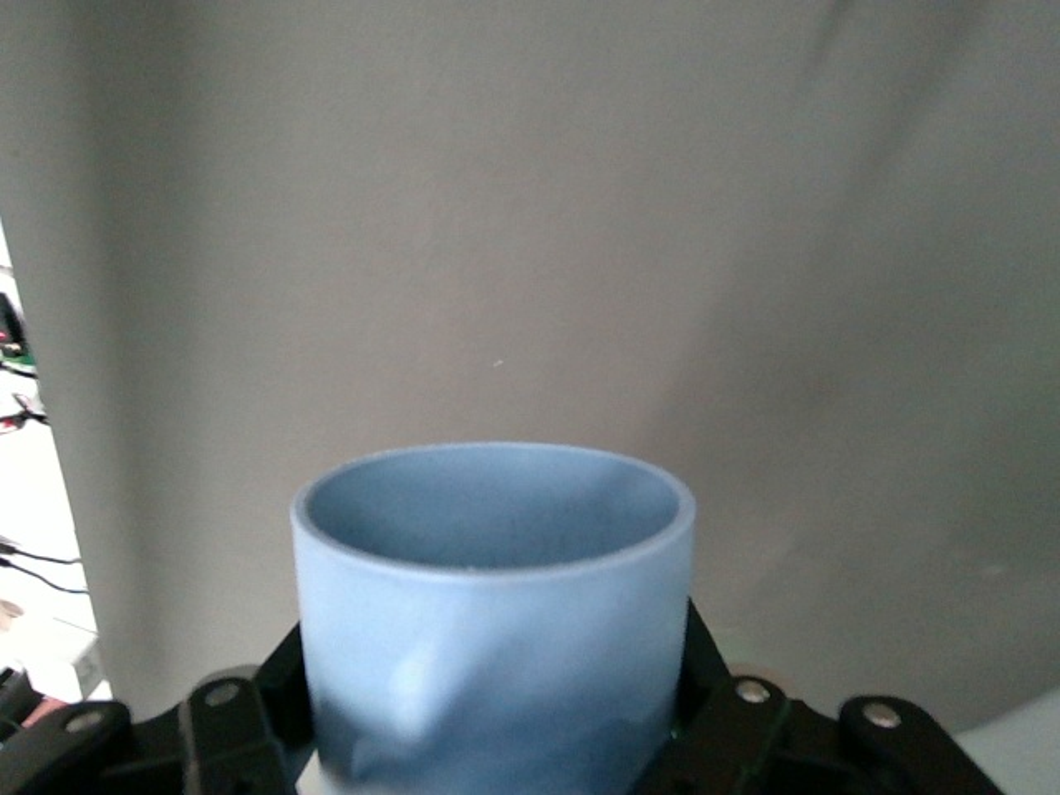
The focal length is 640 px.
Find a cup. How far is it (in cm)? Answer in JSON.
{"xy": [494, 587], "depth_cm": 8.8}
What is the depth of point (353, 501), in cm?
14.0
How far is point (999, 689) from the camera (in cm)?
72.6
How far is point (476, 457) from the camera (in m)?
0.17
